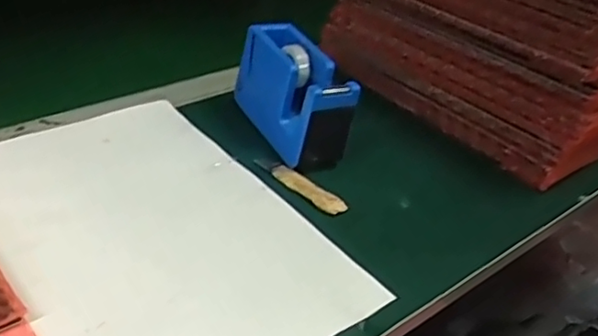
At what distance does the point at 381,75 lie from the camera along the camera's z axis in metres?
0.68

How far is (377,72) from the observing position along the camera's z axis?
680mm

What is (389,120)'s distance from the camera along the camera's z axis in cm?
64.8

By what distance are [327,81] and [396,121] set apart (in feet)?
0.44

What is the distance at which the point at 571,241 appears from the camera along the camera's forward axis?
1346 millimetres

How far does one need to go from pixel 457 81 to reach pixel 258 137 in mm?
201

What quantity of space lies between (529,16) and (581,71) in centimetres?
6.4

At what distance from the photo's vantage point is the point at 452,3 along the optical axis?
612 mm

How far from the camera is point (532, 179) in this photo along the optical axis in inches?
23.07

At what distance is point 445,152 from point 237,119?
0.21 m

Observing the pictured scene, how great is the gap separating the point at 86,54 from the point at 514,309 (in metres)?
1.06

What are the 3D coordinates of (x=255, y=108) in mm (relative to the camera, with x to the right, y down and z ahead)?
(-43, -55, 577)

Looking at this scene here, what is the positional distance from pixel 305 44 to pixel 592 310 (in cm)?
116.0

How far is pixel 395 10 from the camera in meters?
0.66

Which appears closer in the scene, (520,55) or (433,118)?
(520,55)

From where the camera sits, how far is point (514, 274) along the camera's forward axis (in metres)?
1.37

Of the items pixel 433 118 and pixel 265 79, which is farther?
pixel 433 118

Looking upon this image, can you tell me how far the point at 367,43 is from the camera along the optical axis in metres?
0.68

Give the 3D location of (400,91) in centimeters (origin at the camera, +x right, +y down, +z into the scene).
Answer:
(10.1, -7.8, 66.8)

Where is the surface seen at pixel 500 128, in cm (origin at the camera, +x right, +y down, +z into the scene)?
(18.1, -3.4, 60.5)
